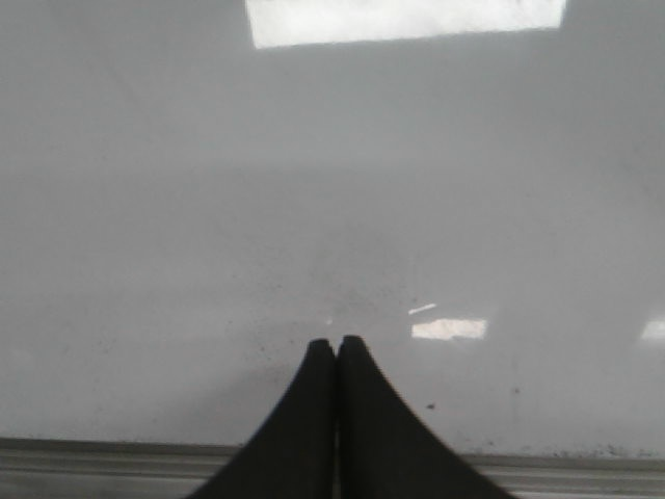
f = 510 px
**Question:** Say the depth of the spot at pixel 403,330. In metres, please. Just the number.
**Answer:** 0.149

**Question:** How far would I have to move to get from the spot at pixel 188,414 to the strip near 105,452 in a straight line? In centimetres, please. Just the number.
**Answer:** 2.5

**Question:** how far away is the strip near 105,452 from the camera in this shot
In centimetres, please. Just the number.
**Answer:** 14.6

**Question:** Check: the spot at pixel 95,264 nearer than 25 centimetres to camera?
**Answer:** yep

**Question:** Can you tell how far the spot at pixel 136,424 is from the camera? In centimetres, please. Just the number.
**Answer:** 14.9

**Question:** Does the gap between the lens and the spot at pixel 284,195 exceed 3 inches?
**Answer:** yep

